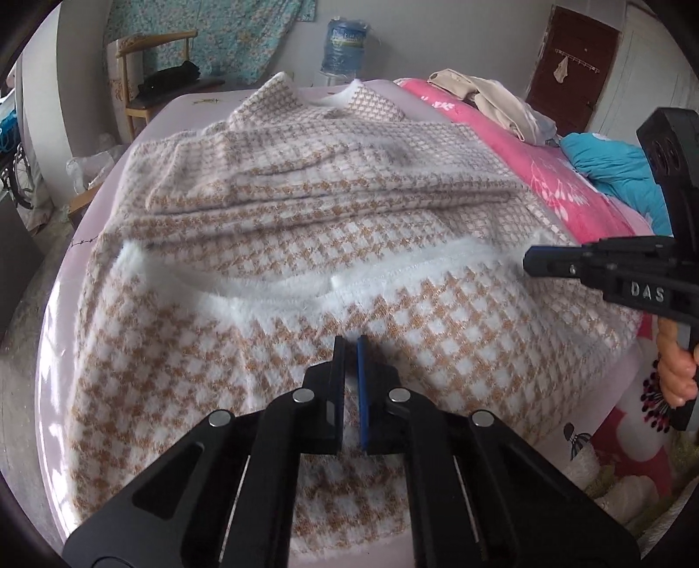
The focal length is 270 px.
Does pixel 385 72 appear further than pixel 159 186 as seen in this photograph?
Yes

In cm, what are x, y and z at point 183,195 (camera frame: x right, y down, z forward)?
(-12.1, -6.0, 15.8)

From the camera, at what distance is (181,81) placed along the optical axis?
76.4 centimetres

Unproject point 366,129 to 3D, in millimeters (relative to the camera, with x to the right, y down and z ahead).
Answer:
(17, -174, 276)

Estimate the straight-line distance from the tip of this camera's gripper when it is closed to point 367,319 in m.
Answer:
0.02

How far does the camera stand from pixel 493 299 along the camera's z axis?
12.6cm

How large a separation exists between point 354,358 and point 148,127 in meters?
0.51

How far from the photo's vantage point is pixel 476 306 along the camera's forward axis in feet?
0.41

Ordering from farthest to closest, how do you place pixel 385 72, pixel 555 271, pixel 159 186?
pixel 385 72
pixel 159 186
pixel 555 271

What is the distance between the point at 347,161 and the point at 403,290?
13.1 centimetres

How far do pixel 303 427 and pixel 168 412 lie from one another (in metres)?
0.08

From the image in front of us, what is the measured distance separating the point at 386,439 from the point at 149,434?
10.7 centimetres

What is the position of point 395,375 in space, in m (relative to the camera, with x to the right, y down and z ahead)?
(0.016, 0.036, 0.093)

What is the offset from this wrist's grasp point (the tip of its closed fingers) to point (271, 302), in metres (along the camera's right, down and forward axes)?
(-0.043, -0.022, 0.009)

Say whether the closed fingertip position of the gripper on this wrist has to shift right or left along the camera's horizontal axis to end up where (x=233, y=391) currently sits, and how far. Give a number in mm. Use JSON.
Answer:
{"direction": "left", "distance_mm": 54}

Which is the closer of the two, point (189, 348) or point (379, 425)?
point (379, 425)

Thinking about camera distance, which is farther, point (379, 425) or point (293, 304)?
point (293, 304)

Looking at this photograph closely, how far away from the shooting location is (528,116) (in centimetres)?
47.6

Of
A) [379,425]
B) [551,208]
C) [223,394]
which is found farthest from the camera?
[551,208]

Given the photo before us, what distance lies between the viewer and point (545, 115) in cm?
183.3

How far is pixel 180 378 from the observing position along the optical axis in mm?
106

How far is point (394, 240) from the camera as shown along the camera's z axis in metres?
0.18

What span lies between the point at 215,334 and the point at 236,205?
9.4 cm

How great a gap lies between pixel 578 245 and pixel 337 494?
33.4cm

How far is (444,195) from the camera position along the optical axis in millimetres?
220

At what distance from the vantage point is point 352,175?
0.19 m

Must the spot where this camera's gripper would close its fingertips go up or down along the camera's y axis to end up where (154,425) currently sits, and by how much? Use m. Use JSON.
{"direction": "down", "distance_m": 0.033}
